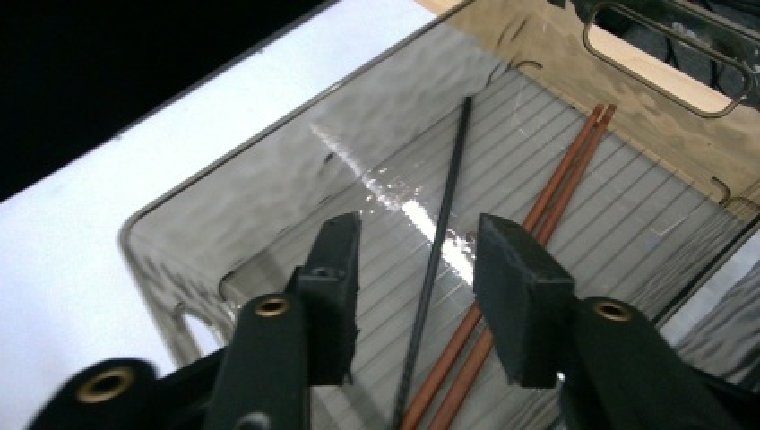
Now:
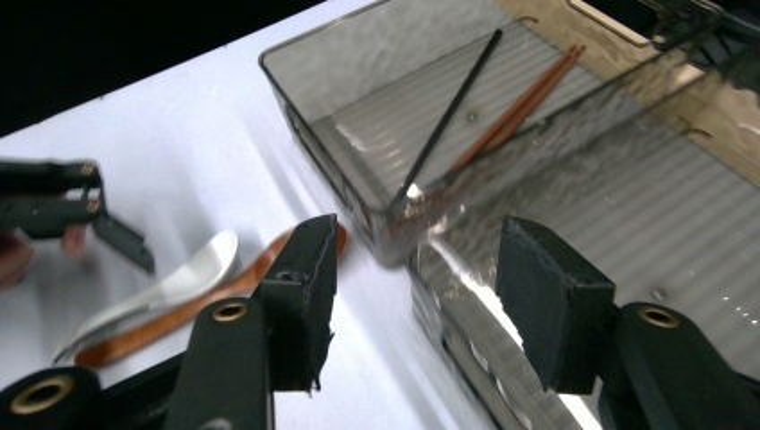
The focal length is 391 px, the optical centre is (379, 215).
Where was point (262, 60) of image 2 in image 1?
[127, 236]
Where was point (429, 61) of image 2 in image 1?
[400, 145]
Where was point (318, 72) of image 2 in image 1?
[233, 210]
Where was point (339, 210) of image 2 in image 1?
hidden
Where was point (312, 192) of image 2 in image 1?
hidden
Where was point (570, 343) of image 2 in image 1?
on the gripper
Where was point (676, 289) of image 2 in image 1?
out of view
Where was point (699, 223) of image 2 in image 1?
out of view
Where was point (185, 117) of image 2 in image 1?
[63, 263]
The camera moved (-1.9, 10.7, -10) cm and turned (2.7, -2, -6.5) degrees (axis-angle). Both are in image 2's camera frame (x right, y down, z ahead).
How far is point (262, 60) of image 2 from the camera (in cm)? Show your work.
In image 1: (127, 236)
Lens distortion: small
With the camera's turn undone = (127, 236) rotated by (-2.7, 2, 6.5) degrees = (144, 226)
Shift in y = 226 − 60 = 166 px
Pixels from centre = 226 − 215 = 11 px
Depth = (focal length × move down − pixels from centre × move ahead) / shift = (391 × 10.7 − 11 × (-10)) / 166 = (4183.7 − (-110)) / 166 = 4293.7 / 166 = 25.9 cm
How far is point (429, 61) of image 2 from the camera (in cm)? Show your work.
In image 1: (400, 145)
Lens distortion: small
With the camera's turn undone = (400, 145) rotated by (-2.7, 2, 6.5) degrees = (420, 167)
Shift in y = 167 − 61 = 106 px
Pixels from centre = 167 − 215 = -48 px
Depth = (focal length × move down − pixels from centre × move ahead) / shift = (391 × 10.7 − (-48) × (-10)) / 106 = (4183.7 − 480) / 106 = 3703.7 / 106 = 34.9 cm
